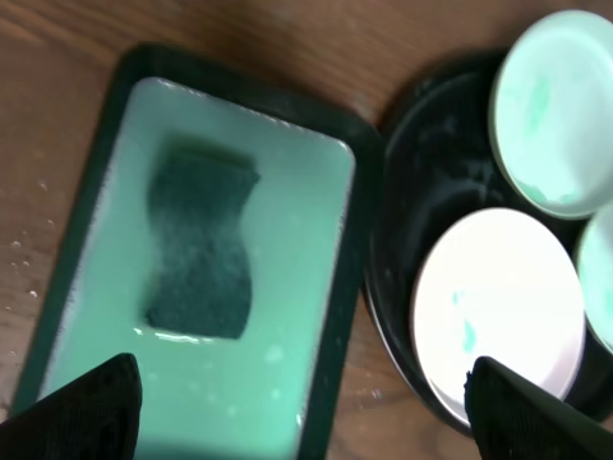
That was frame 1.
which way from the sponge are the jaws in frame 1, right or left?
Right
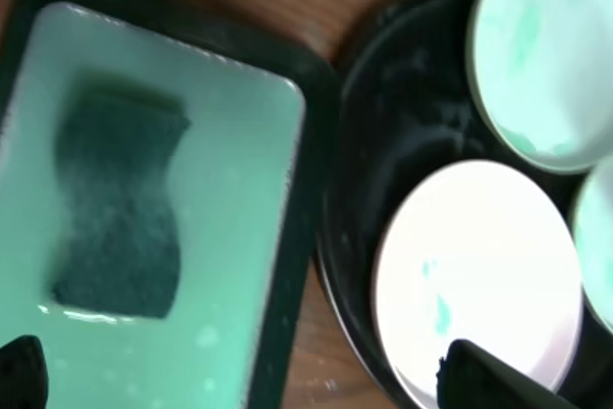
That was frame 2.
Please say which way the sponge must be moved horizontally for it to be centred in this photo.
Right
